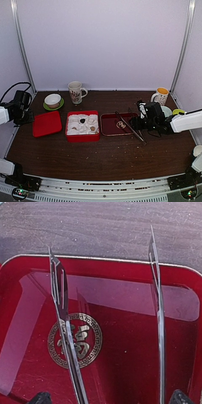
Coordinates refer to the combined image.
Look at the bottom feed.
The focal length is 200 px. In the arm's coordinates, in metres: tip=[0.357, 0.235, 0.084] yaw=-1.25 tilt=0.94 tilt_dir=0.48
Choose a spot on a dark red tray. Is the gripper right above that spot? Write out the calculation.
Dark red tray: pixel (19, 349)
Going straight down, the gripper lands at: (127, 399)
Gap right in the image ≈ -0.110 m
Gap up in the image ≈ 0.048 m
Image right, in the arm's axes = (cos(yaw), sin(yaw)) = (cos(-1.25), sin(-1.25)) = (0.315, -0.949)
Image up, in the arm's axes = (-sin(yaw), cos(yaw)) = (0.949, 0.315)
Move = gap right · image right + gap up · image up = -0.110 · (0.315, -0.949) + 0.048 · (0.949, 0.315) = (0.011, 0.120) m
New position = tip + move = (0.357, 0.235) + (0.011, 0.120) = (0.368, 0.355) m
Distance to move = √(0.011² + 0.120²) = 0.121 m
Lined up (within 0.02 m)? 0.121 ≥ 0.02, so no
